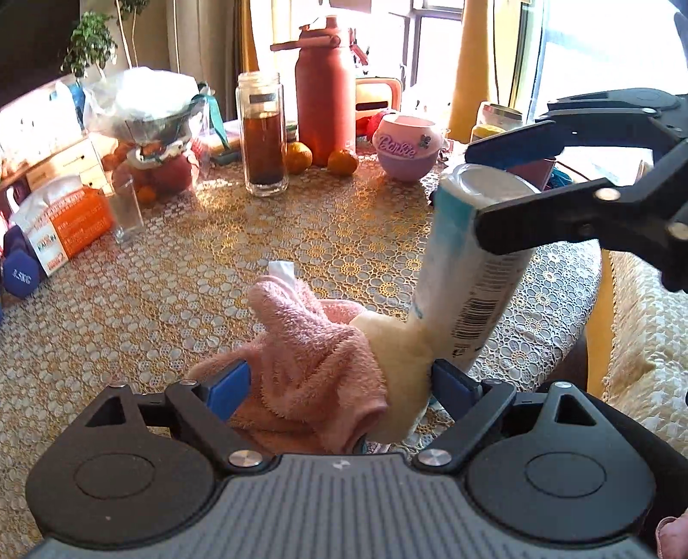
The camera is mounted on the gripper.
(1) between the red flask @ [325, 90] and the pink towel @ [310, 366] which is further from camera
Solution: My answer is the red flask.
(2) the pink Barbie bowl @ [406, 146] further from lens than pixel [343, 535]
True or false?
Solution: True
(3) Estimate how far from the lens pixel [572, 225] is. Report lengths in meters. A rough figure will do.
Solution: It's 0.08 metres away.
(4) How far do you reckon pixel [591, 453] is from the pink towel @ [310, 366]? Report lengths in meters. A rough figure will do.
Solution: The distance is about 0.13 metres.
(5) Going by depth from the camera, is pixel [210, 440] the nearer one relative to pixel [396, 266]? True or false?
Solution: True
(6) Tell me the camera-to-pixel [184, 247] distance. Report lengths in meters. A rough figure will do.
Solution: 0.35 metres from the camera.
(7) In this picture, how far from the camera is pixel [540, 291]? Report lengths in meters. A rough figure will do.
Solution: 0.31 metres from the camera.
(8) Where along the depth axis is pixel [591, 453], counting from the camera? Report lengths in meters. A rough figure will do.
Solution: 0.05 metres or so.
